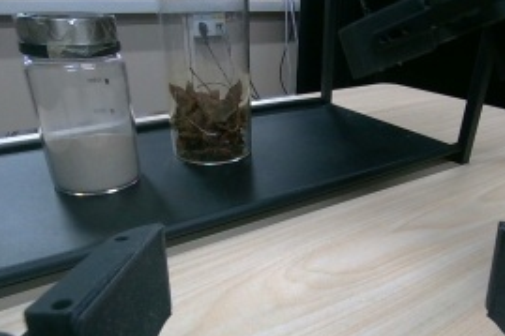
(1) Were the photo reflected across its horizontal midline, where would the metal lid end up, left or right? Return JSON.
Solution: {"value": "left"}
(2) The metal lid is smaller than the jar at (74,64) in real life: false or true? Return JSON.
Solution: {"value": "true"}
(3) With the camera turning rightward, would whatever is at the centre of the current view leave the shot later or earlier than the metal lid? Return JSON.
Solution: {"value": "later"}
